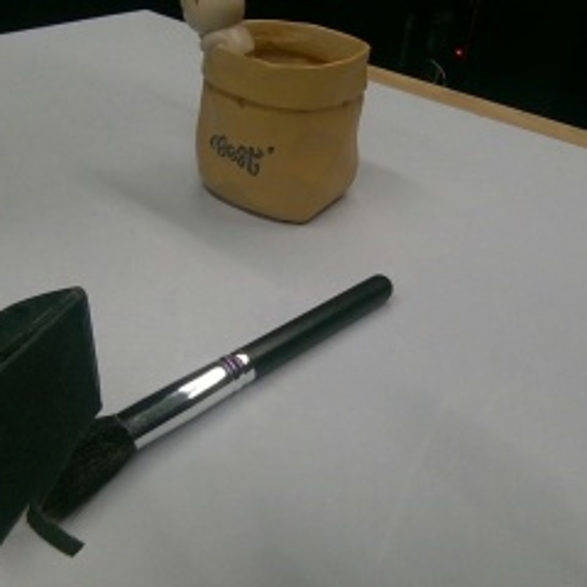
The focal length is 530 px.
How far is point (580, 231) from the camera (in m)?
0.28
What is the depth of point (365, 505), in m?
0.15
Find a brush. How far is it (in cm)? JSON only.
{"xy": [121, 434], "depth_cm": 15.2}
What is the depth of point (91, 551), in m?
0.14
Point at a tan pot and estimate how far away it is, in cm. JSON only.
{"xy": [282, 94], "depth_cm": 22.5}
